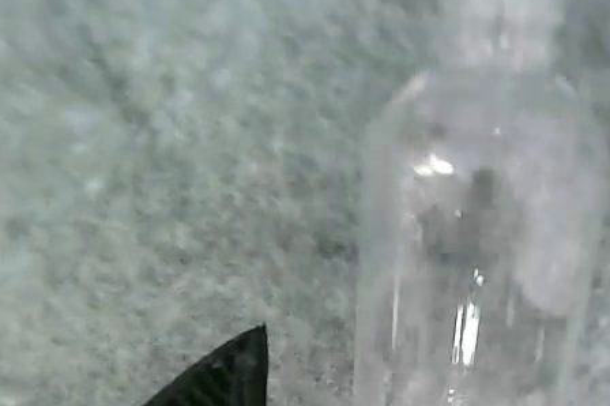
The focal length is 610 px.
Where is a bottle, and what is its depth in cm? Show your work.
Pixel: (485, 175)
Endpoints: (359, 264), (589, 278)
Apparent span = sqrt((589 - 359)**2 + (278 - 264)**2) = 230 px
Actual span ~ 5.3 cm
Distance from the camera = focal length * actual span / apparent span = 610 * 5.3 / 230 = 14.1 cm
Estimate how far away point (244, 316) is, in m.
0.14
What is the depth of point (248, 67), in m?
0.12
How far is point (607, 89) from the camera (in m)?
0.13
